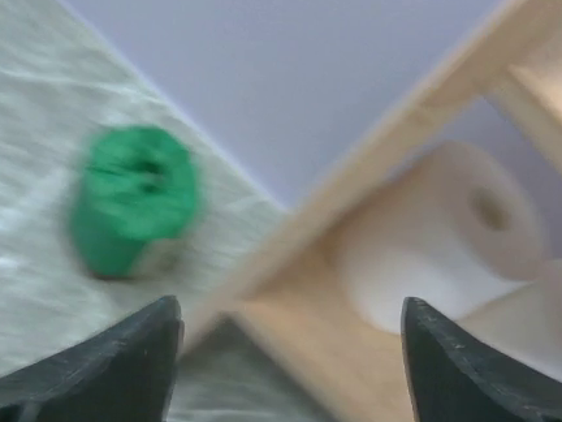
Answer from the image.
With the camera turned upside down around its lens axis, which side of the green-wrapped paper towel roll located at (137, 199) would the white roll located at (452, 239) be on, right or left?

left

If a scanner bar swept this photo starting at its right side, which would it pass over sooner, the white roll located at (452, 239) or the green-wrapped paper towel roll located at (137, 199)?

the white roll

